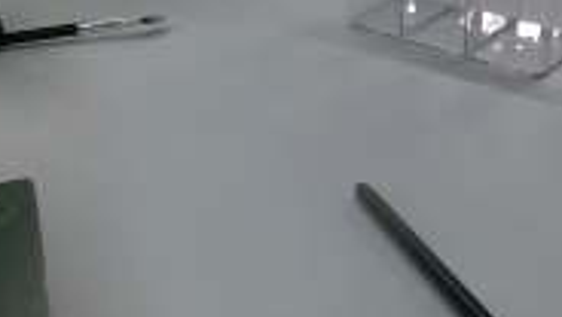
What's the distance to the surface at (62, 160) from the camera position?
Its depth is about 0.309 m.
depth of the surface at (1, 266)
0.076 m, roughly.
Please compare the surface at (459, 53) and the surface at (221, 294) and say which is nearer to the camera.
The surface at (221, 294), by the look of it.
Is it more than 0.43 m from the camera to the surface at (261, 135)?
no
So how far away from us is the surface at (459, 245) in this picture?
I'd say 0.234 m.
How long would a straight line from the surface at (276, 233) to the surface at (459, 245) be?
Just about 0.067 m.
